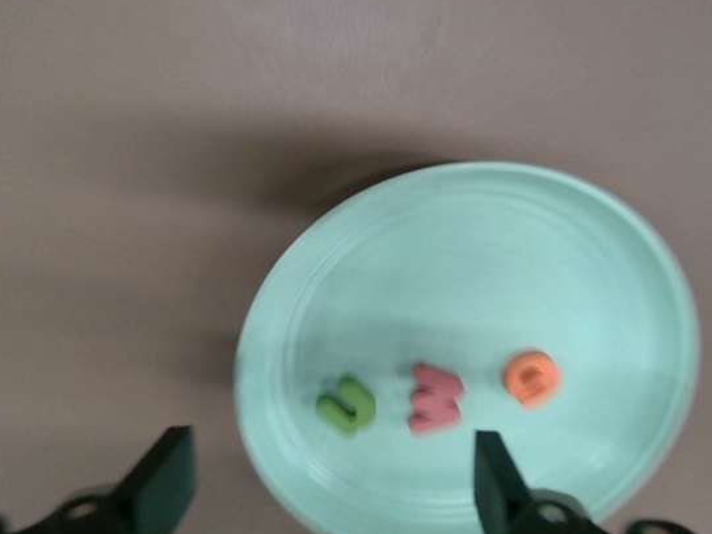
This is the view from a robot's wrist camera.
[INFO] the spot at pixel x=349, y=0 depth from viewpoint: 0.19 metres
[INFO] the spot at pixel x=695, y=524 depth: 0.27 metres
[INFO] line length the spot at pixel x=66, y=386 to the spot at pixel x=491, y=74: 0.24 metres
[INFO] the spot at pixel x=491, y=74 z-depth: 0.20 metres
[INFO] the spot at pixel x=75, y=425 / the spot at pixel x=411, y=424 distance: 0.16 metres
